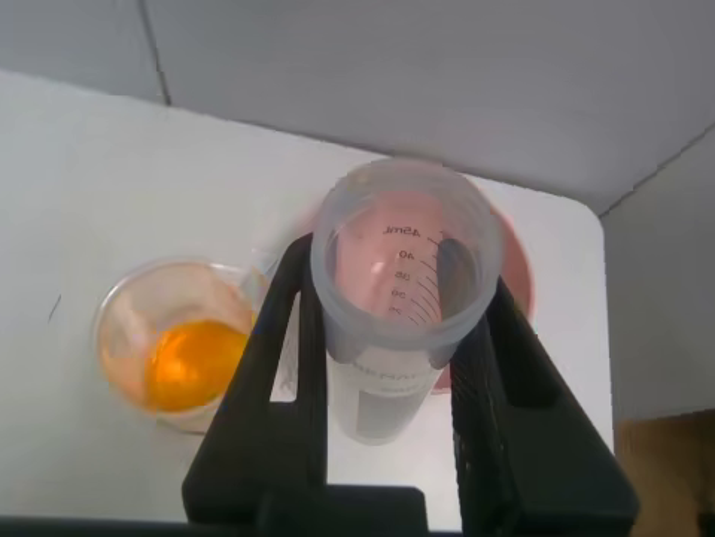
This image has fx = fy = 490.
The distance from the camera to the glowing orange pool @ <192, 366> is 12.6 inches.
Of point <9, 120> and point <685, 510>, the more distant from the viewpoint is point <685, 510>.
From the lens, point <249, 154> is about 15.7 inches away.
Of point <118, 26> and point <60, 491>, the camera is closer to point <60, 491>.
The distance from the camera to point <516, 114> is 14.1 inches.
